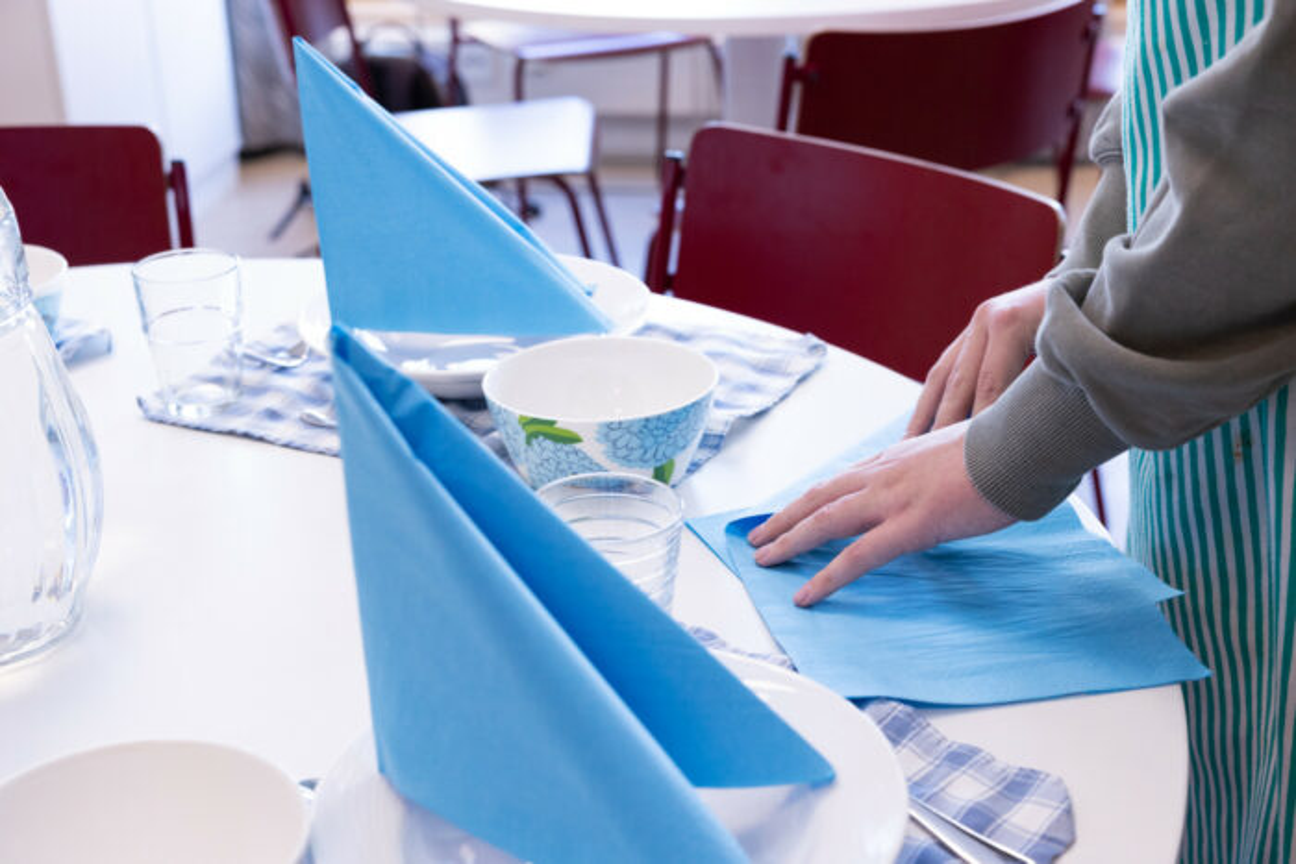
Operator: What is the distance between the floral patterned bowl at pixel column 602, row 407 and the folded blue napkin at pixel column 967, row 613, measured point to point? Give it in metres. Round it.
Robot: 0.3 m
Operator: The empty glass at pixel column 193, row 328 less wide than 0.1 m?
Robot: Yes
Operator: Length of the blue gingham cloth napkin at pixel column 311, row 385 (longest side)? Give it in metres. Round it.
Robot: 0.5 m
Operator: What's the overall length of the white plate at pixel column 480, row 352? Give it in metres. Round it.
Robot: 0.2 m
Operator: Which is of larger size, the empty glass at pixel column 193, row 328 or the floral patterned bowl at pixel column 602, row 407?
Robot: The floral patterned bowl
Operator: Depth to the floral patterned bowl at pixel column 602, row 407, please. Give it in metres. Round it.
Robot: 1.3 m
